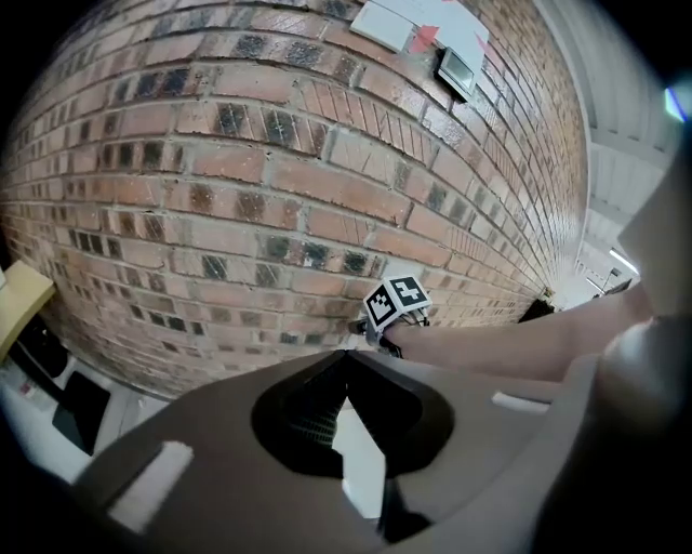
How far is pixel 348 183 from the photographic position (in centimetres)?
23.7

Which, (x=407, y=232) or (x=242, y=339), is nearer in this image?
(x=407, y=232)

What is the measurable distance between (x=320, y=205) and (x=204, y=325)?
1.229 ft

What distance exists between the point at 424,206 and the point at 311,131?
0.237 meters

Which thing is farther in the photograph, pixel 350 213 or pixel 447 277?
pixel 447 277

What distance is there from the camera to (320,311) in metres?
0.366

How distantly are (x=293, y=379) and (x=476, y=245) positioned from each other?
53.3 cm

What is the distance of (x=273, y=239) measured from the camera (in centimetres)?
25.4

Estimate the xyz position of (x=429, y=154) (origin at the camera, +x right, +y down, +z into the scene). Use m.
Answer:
(0.148, -0.218, 0.234)

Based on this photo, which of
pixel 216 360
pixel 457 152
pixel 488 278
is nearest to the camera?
pixel 457 152

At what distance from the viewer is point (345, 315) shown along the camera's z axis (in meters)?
0.396

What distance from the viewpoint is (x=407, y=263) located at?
357 millimetres

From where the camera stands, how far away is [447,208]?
304 millimetres

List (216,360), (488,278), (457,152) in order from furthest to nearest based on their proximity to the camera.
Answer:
(488,278), (216,360), (457,152)

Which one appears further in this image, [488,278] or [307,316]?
[488,278]

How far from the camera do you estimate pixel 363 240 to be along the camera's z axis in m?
0.299

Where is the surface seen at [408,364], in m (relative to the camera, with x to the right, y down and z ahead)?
(0.034, 0.049, 0.081)

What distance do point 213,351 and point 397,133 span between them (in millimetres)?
641

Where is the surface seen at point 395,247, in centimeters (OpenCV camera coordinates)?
(9.8, -5.9, 32.5)

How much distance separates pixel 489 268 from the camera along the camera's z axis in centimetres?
48.6

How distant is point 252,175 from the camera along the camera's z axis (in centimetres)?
19.4

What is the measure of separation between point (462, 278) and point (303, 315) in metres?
0.485

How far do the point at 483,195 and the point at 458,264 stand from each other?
198mm
